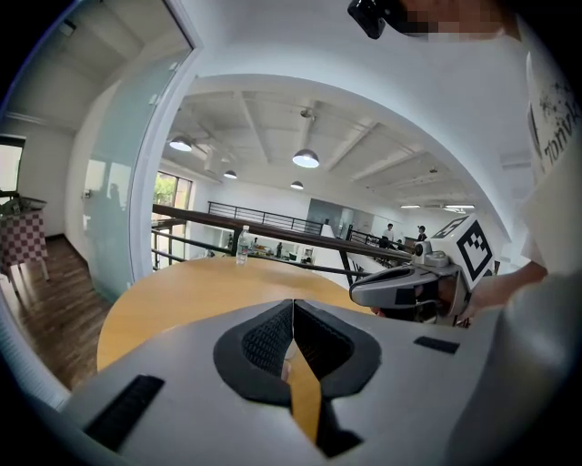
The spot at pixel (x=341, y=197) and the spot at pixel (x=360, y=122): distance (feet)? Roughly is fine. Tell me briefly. It comes to 13 ft.
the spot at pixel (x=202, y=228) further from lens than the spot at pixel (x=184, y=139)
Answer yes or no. Yes
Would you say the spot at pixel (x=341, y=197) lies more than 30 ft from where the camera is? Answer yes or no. No
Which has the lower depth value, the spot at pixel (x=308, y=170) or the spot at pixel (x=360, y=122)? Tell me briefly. The spot at pixel (x=360, y=122) is closer.
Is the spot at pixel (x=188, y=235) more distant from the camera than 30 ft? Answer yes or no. No
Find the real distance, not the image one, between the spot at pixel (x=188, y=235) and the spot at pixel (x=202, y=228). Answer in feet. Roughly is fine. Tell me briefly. Looks like 3 ft.
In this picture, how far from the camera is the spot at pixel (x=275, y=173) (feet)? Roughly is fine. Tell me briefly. Depth: 19 ft.
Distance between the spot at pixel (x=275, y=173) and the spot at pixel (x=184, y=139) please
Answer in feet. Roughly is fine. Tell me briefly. Straight line: 13 ft.
